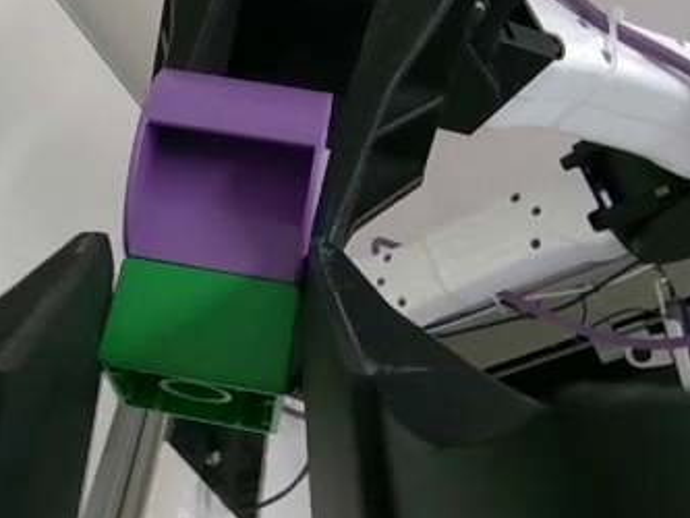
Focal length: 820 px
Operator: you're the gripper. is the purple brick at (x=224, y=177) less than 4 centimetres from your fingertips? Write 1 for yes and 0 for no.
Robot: 1
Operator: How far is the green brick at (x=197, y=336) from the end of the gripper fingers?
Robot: 0.7 inches.
